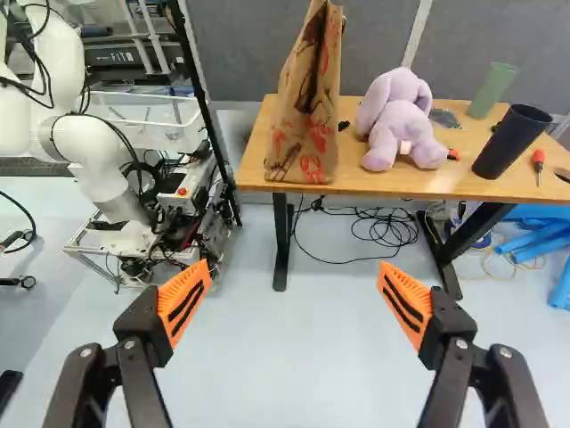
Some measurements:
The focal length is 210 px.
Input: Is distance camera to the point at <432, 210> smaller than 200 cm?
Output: yes
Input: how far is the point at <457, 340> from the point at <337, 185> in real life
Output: roughly 46.9 cm
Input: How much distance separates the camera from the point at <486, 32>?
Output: roughly 74.4 cm
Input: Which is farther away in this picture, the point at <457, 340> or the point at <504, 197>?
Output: the point at <504, 197>
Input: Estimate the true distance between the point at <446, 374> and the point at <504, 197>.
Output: roughly 65.4 cm
